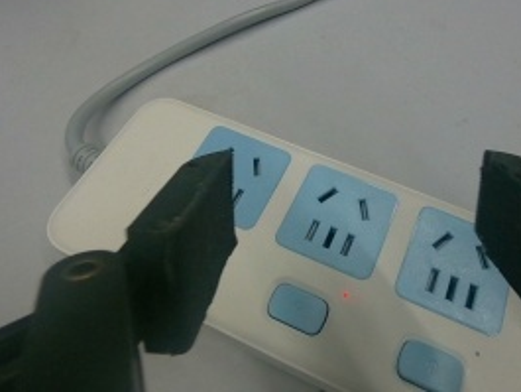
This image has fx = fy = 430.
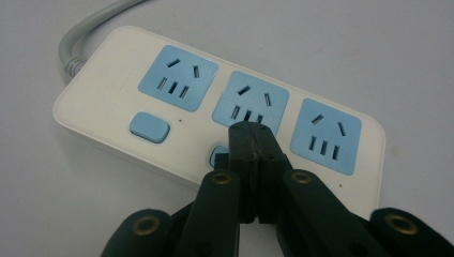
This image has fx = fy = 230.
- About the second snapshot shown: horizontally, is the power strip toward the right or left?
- left
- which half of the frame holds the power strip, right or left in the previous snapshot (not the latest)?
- right
